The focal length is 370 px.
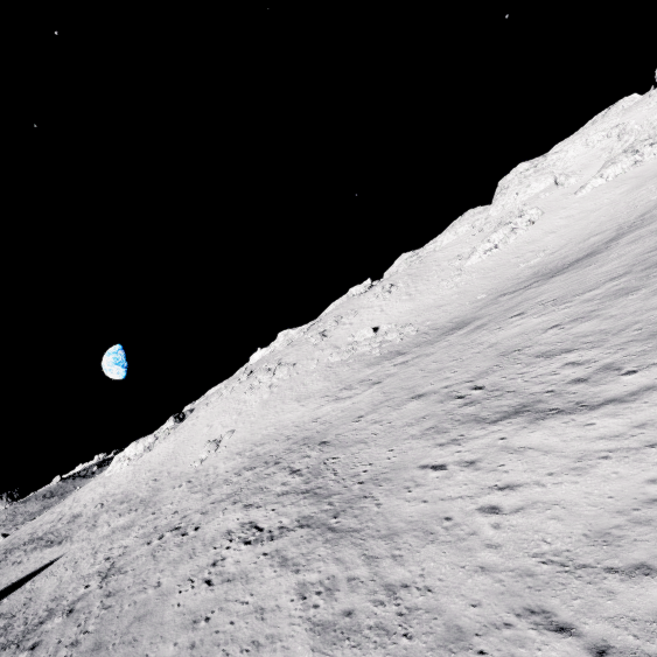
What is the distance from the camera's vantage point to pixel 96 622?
1614 centimetres

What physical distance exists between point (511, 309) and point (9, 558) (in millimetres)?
53840

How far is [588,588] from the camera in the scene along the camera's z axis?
309 inches

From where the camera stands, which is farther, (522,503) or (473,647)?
(522,503)

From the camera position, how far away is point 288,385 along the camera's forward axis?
43.4 meters

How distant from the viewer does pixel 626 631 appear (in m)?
6.80

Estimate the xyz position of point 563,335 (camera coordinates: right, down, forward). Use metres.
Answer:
(12.05, 0.38, 19.48)

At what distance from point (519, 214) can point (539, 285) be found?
79.3 feet

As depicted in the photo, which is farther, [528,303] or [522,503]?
[528,303]

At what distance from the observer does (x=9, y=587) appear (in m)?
29.7

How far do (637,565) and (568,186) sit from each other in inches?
2277

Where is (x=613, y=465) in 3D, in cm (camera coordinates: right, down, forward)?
(789, 380, 1054)

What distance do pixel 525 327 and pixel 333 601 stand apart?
19158mm

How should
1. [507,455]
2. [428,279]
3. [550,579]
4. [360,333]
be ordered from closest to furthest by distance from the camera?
[550,579] → [507,455] → [360,333] → [428,279]

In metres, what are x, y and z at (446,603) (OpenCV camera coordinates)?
(2.84, 6.66, 9.08)

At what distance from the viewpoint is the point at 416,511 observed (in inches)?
506

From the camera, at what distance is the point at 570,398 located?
14.5 meters

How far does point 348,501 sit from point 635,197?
146 feet

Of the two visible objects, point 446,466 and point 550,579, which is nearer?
point 550,579

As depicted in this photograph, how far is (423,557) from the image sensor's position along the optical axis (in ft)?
35.5

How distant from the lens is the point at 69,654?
14.7 m

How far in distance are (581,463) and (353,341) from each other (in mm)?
35498

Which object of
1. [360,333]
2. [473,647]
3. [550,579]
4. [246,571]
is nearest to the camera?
[473,647]
